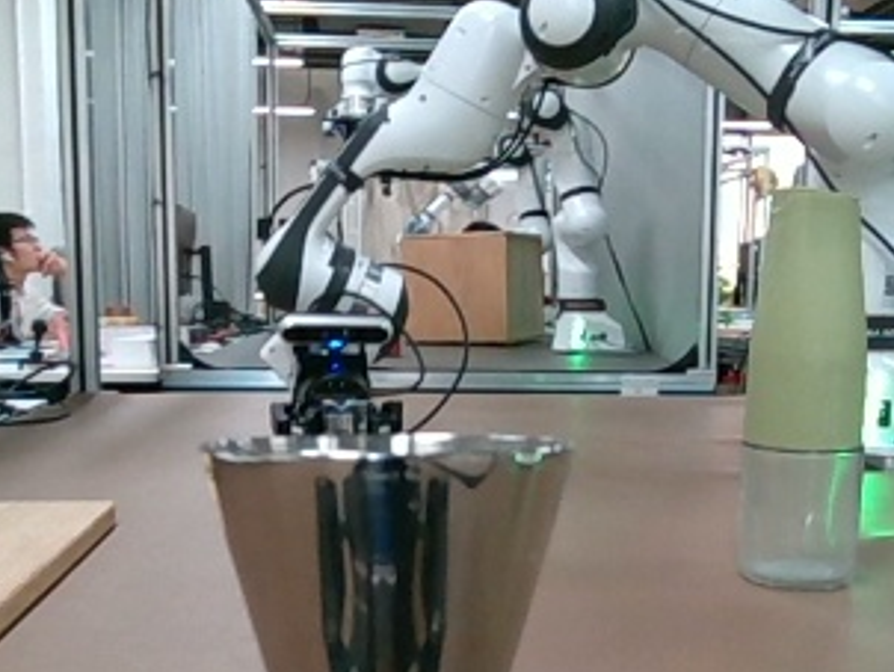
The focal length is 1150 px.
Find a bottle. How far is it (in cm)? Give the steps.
Position in the image: (800, 460)
Endpoints: (797, 588), (815, 191)
Size in pixels = √((815 − 797)² + (588 − 191)²) = 397 px
True size ≈ 23.1 cm
Depth = focal length × true size / size in pixels = 1150 × 23.1 / 397 = 66.9 cm
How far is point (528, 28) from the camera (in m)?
1.116
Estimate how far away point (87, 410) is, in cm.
165.6
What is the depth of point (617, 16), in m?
1.090
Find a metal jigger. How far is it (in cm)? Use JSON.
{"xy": [386, 555], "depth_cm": 11.3}
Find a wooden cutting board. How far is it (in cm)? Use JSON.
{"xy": [31, 540], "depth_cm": 71.9}
